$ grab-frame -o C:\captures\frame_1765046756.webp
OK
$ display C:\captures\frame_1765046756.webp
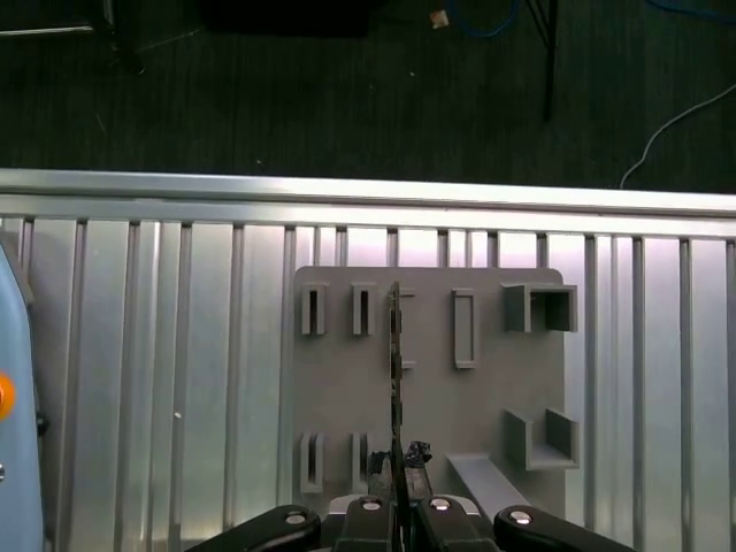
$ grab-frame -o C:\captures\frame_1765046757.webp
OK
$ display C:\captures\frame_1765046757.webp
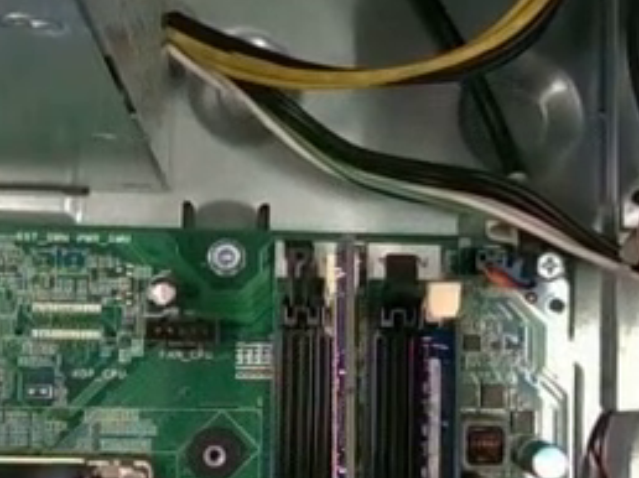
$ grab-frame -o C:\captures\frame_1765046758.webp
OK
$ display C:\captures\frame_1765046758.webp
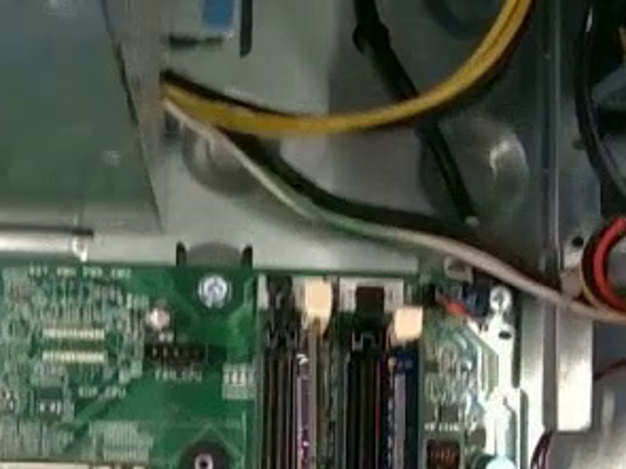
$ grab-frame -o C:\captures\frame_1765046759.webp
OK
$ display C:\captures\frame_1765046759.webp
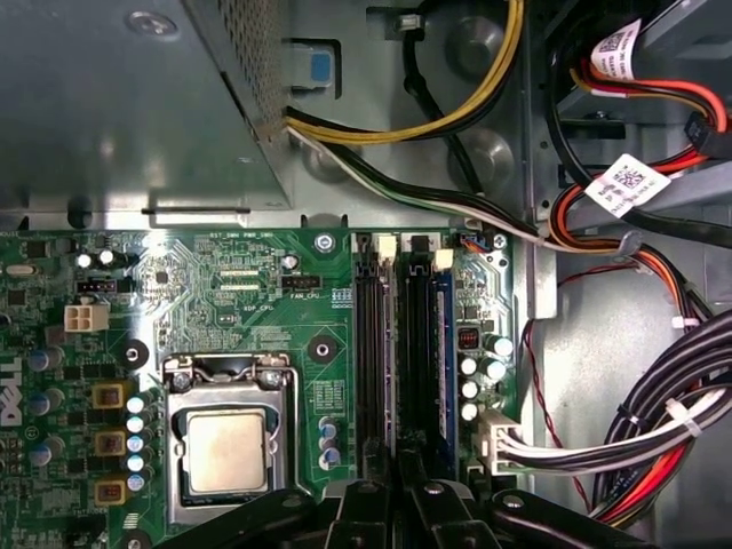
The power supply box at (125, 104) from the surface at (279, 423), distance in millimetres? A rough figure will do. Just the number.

131

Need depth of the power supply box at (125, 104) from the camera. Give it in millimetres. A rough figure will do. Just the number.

80

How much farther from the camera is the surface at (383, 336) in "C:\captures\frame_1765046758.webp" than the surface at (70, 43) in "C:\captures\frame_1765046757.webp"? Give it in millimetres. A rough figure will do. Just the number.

104

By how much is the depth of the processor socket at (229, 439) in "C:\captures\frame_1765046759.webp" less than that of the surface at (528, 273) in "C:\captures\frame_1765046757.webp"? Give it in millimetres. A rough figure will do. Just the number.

47

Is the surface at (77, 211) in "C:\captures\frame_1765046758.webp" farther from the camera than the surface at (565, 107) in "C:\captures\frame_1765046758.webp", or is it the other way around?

surface at (565, 107) in "C:\captures\frame_1765046758.webp"

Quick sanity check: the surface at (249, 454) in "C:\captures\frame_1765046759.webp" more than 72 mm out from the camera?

yes

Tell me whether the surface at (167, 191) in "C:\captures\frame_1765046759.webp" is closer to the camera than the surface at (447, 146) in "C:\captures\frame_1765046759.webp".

yes

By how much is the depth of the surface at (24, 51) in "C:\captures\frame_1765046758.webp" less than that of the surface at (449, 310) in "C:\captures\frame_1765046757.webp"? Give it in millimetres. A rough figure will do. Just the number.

99

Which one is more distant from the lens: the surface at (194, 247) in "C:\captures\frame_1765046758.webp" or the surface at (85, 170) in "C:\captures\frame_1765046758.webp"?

surface at (194, 247) in "C:\captures\frame_1765046758.webp"

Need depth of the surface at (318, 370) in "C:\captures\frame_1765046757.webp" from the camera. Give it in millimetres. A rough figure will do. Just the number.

213

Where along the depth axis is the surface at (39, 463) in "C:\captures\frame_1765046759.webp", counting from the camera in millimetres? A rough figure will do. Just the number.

173

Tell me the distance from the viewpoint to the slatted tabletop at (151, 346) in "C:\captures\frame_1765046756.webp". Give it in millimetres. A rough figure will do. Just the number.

343

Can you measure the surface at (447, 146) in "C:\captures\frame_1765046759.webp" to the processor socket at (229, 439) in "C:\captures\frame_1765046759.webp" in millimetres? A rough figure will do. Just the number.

153

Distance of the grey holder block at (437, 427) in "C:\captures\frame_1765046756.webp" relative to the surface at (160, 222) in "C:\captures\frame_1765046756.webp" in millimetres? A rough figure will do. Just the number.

262

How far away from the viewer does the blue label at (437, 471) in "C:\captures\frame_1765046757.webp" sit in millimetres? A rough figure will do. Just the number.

201

